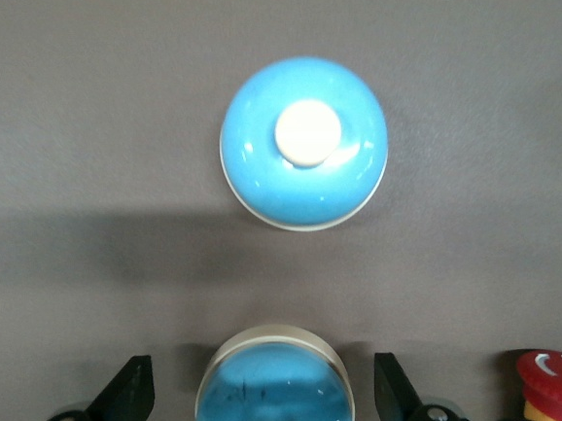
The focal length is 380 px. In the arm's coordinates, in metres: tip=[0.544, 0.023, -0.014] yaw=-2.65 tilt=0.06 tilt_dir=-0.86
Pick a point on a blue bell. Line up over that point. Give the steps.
Blue bell: pixel (274, 392)
Going straight down, the gripper lands at: (263, 361)
Offset right in the image ~ 0.006 m
Offset up in the image ~ 0.008 m (measured in the arm's xy plane; from this camera angle, the point appears below the landing spot)
Image right, in the arm's axes = (cos(yaw), sin(yaw)) = (cos(-2.65), sin(-2.65)) = (-0.882, -0.472)
Image up, in the arm's axes = (-sin(yaw), cos(yaw)) = (0.472, -0.882)
Move = offset right * image right + offset up * image up = 0.006 * (-0.882, -0.472) + 0.008 * (0.472, -0.882) = (-0.002, -0.010) m
New position = tip + move = (0.544, 0.023) + (-0.002, -0.010) = (0.542, 0.013) m
Length of the move = sqrt((-0.002)**2 + (-0.010)**2) = 0.010 m
Lined up already (within 0.02 m)? 0.010 < 0.02, so yes
